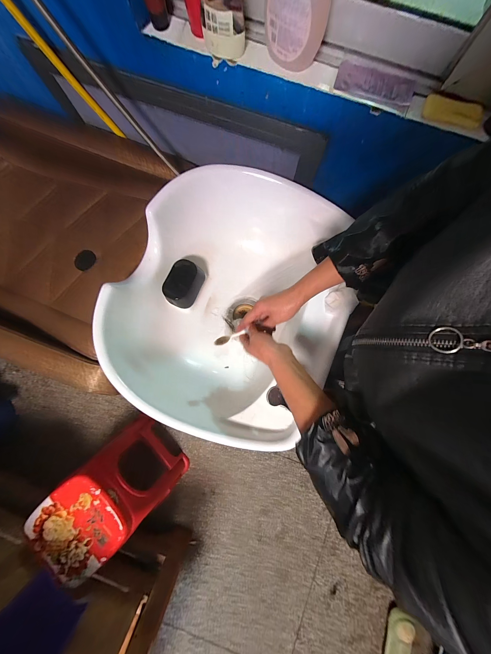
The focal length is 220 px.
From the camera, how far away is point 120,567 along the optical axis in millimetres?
869

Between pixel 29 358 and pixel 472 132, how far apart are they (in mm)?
1055

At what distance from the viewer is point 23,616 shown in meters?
0.595

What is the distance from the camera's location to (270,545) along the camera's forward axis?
1.120 metres

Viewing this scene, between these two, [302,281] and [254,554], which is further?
[254,554]

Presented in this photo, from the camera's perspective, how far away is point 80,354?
56.9 centimetres

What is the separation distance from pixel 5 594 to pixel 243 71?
59.75 inches

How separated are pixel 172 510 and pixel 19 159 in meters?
1.550

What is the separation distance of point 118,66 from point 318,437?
2.745 ft

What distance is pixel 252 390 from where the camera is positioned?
1.804 feet

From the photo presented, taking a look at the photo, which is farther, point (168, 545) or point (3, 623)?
point (168, 545)

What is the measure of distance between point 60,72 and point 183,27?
348 mm

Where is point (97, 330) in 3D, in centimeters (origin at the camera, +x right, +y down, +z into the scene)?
(-30.9, 0.7, 46.5)

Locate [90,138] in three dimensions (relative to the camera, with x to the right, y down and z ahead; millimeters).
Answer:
(-456, -555, 655)

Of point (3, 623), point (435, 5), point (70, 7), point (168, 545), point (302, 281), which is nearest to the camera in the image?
point (302, 281)

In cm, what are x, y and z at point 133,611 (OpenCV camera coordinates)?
(-39.4, 100.2, 78.3)

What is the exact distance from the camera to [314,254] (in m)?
0.504

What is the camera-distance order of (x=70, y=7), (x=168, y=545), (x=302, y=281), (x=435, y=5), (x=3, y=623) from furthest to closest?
(x=168, y=545) > (x=435, y=5) > (x=3, y=623) > (x=70, y=7) > (x=302, y=281)

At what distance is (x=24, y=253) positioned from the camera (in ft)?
2.223

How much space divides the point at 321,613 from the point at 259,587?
1.044ft

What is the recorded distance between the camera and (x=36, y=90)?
2.207ft

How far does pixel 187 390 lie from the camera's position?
0.557 m

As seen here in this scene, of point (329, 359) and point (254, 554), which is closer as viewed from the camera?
point (329, 359)
